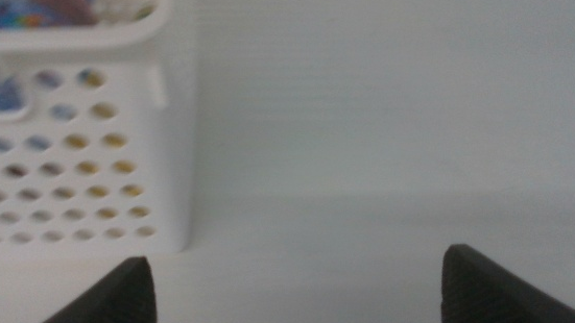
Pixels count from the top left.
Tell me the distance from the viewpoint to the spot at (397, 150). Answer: 34.5 cm
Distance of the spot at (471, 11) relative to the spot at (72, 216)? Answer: 46.9 cm
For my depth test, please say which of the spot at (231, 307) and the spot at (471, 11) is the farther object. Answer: the spot at (471, 11)
